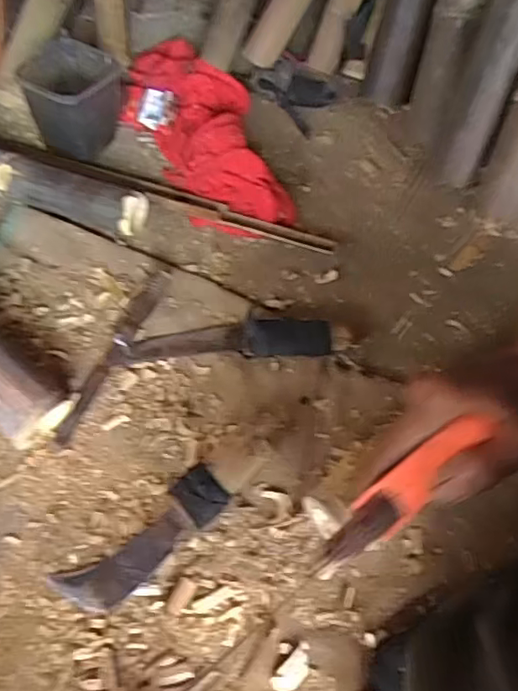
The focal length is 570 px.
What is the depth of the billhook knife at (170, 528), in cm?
55.6
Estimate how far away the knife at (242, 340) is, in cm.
68.0
